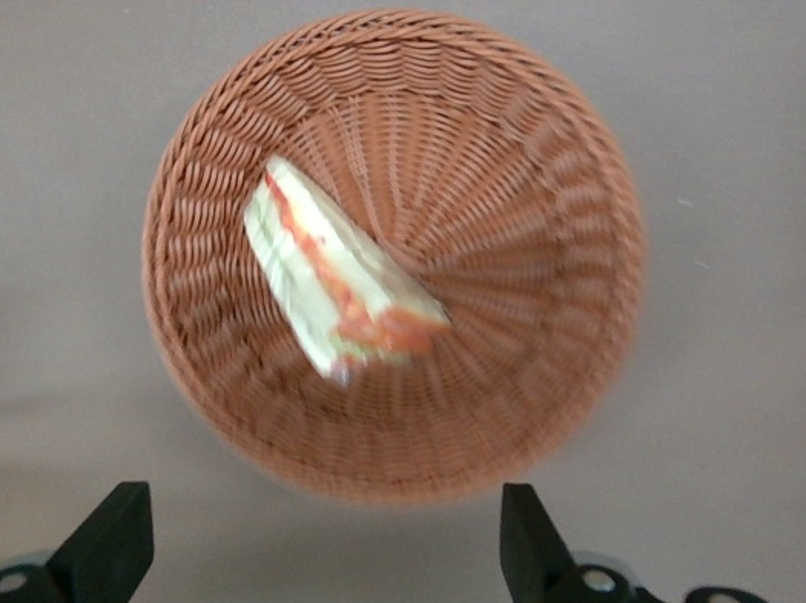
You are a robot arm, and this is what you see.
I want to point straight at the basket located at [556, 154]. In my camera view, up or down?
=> Should be up.
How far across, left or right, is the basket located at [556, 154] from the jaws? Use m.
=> 0.121 m to the right.
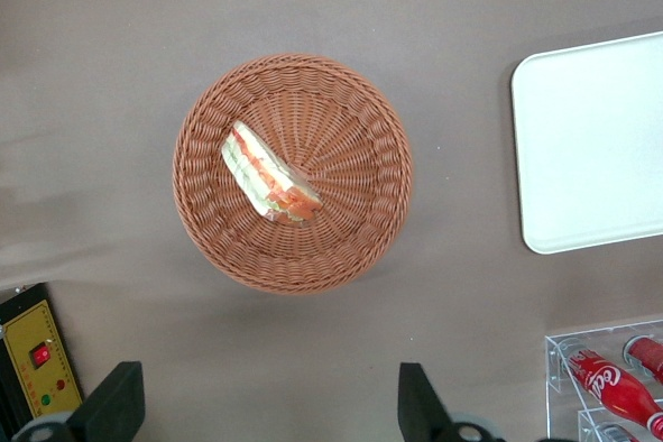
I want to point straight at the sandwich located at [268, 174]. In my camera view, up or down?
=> Should be up.
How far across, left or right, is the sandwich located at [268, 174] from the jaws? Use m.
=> 0.028 m to the left.
